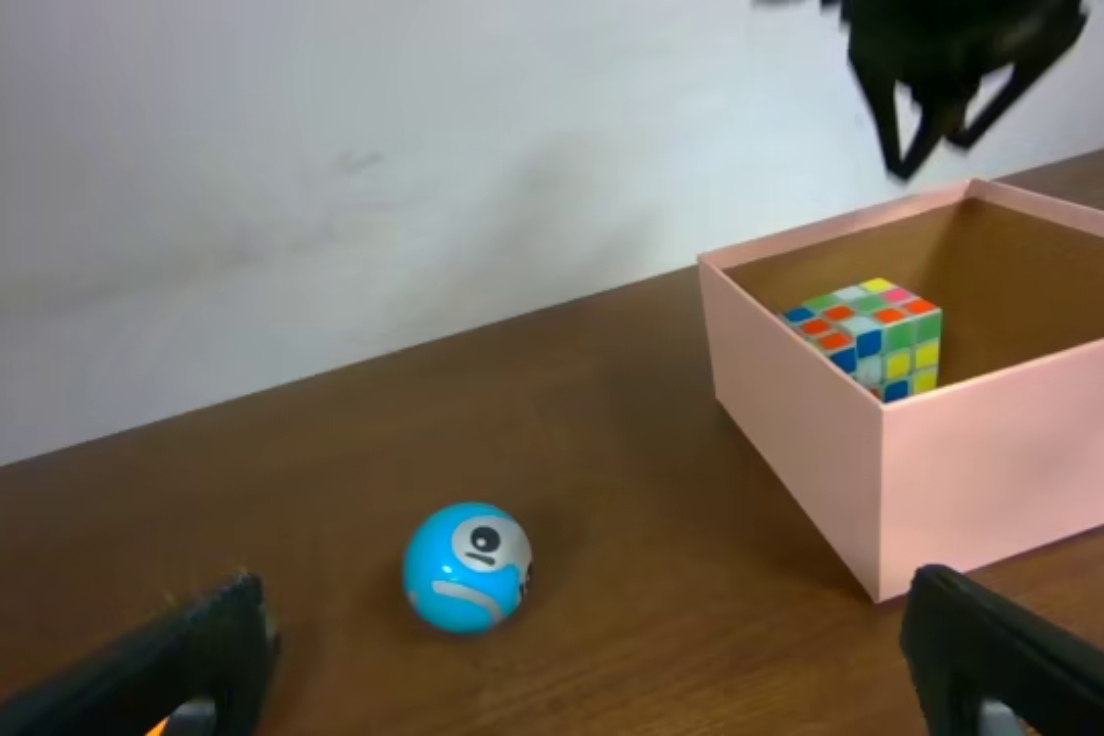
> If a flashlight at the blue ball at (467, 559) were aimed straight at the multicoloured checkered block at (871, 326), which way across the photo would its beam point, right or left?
right
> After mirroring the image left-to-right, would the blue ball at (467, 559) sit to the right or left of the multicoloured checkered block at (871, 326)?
right
